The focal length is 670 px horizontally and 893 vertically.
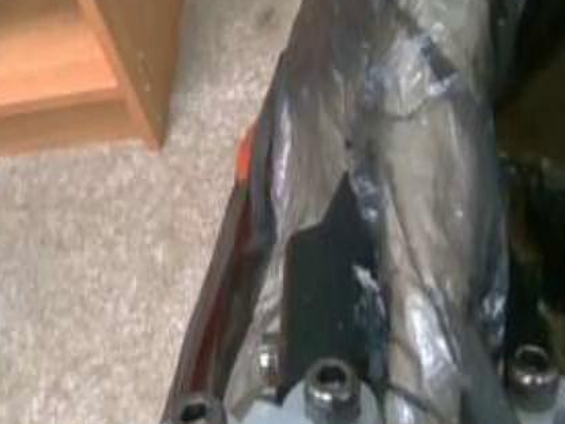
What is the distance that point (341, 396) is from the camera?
0.342 feet

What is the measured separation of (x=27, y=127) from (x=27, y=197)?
0.166 ft

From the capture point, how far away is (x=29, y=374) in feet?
1.871

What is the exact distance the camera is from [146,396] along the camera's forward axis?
0.538m

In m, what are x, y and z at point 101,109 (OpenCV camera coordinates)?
(-0.170, -0.071, 0.640)

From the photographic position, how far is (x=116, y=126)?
651 millimetres

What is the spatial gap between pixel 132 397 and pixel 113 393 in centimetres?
1.7

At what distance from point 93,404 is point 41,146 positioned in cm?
22.4

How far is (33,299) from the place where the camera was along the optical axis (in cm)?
60.2

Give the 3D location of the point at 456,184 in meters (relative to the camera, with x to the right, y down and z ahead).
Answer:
(0.028, -0.003, 0.108)

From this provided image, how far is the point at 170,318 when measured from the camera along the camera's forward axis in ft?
1.848

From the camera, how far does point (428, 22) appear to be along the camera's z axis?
0.116 metres

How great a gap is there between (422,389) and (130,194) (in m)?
0.554

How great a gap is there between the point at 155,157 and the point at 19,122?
0.136 metres

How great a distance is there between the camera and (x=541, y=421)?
0.346 ft

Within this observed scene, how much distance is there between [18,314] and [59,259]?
49mm

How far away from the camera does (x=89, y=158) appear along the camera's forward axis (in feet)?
2.164

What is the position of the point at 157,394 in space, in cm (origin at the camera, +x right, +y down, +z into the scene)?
(-9.9, 10.9, 53.7)
